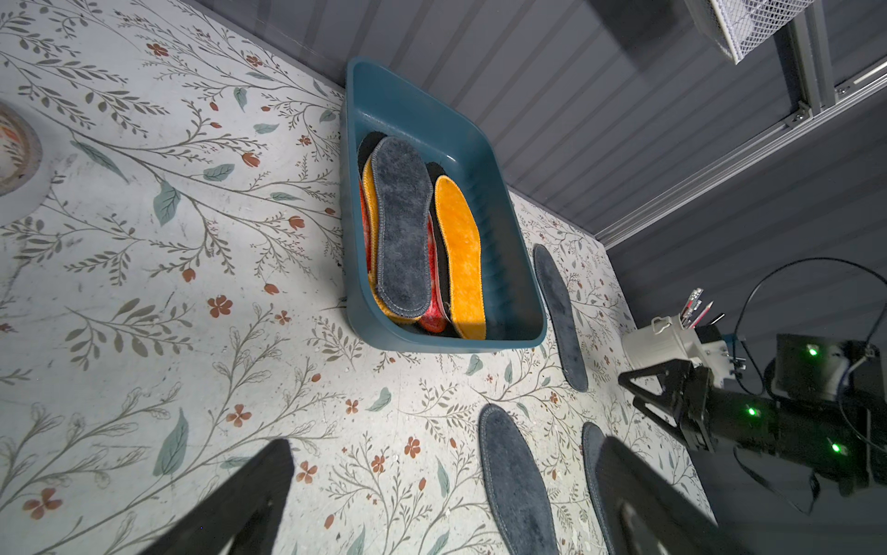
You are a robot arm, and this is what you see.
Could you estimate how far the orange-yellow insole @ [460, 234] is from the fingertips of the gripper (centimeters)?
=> Around 33.3 cm
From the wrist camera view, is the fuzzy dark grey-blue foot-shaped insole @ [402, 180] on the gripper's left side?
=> Yes
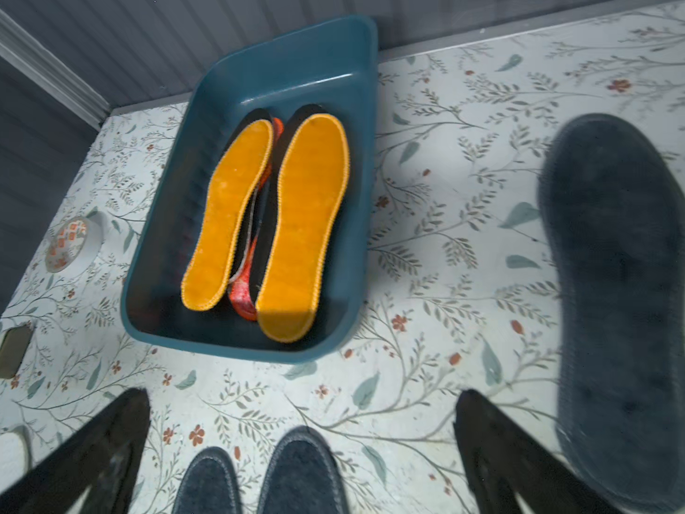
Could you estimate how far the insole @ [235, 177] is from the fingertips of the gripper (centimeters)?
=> Around 30.8 cm
